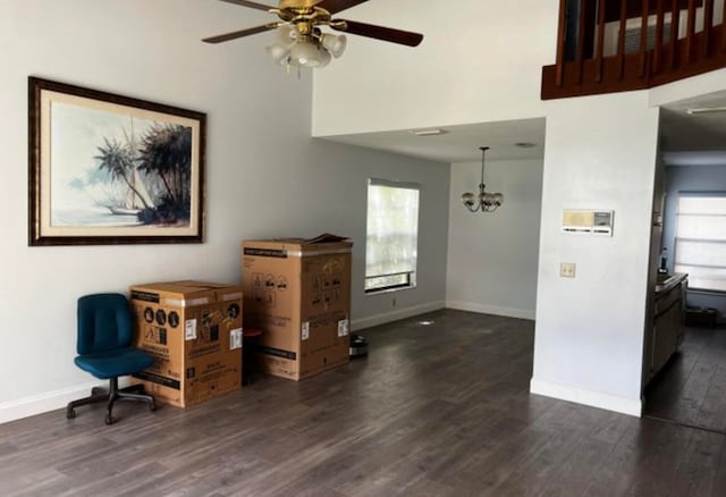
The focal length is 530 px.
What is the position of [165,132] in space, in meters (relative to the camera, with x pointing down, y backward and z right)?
(-0.97, -4.42, -1.66)

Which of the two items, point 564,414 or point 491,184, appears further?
point 491,184

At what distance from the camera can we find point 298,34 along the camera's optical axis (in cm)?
279

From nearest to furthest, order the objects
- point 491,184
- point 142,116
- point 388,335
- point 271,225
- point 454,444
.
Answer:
point 454,444
point 142,116
point 271,225
point 388,335
point 491,184

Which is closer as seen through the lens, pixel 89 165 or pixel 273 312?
pixel 89 165

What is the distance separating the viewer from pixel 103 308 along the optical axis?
397 centimetres

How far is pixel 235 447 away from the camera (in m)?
3.37

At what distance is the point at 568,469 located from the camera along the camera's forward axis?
321 cm

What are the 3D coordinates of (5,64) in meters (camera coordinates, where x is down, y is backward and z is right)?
(-1.21, -3.46, -2.35)

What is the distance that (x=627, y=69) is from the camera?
4.00 meters

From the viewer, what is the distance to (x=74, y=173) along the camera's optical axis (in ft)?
12.6

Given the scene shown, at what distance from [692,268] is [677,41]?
6075 millimetres

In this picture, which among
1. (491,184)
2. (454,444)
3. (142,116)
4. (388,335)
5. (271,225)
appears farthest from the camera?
(491,184)

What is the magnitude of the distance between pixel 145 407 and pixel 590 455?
316cm

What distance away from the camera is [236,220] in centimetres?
515

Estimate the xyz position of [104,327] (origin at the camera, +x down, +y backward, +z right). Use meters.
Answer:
(0.59, -3.96, -1.93)

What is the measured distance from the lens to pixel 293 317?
480cm

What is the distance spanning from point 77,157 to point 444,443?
10.8 feet

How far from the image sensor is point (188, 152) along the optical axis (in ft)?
15.2

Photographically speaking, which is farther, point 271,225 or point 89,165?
point 271,225

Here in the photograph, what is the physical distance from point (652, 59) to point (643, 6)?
391mm

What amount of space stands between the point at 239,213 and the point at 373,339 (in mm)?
2336

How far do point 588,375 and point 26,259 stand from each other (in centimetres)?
432
